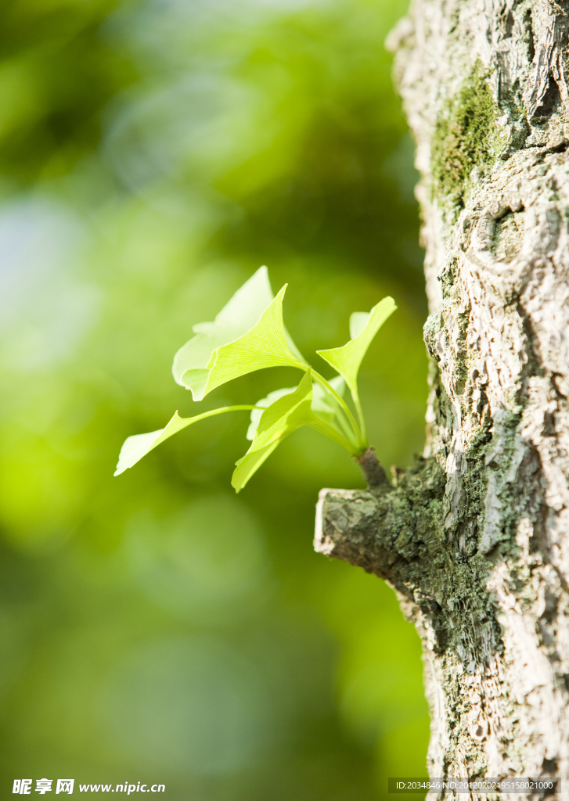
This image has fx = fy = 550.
What's the depth of the leaf stem at (345, 411) in this frame (cm)?
Answer: About 12.7 cm
The green ginkgo leaf at (160, 436) is how far from the camera (cm)?
Answer: About 10.9 cm
